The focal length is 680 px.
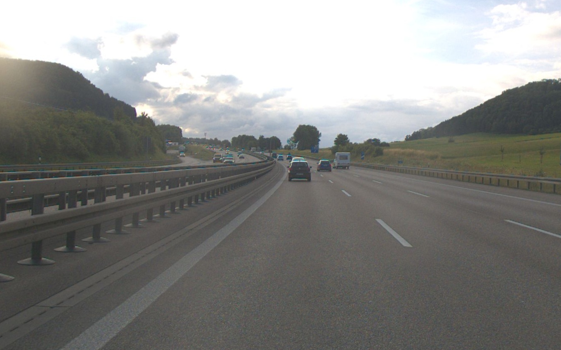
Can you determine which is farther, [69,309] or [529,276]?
[529,276]

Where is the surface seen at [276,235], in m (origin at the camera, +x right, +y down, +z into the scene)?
(-0.09, 1.25, 14.84)

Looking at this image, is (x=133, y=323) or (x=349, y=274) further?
(x=349, y=274)

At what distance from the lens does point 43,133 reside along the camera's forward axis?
70414 millimetres

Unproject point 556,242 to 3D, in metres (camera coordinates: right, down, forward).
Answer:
(5.62, 1.31, 13.48)

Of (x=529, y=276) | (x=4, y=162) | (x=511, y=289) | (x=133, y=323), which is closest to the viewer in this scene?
(x=133, y=323)

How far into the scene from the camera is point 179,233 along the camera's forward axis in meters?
14.9

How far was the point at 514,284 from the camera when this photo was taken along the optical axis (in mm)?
8671

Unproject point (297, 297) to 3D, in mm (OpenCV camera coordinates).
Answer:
(203, 1368, 7959)

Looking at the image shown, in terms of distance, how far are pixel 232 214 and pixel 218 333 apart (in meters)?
14.4

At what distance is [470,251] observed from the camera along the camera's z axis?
1208cm

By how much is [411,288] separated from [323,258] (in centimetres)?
274

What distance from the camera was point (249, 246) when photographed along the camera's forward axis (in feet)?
41.8

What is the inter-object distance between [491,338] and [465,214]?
610 inches

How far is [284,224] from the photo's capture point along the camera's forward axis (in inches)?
689

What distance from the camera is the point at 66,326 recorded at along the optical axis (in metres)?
6.63

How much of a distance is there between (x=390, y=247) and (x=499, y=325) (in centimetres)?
610

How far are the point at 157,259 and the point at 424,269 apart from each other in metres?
4.24

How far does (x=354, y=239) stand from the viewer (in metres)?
14.0

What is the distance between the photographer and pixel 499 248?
12.4 meters

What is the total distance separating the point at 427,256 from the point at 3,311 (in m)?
6.80

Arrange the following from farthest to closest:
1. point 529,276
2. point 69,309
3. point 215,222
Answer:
point 215,222 → point 529,276 → point 69,309

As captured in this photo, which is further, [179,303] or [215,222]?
[215,222]
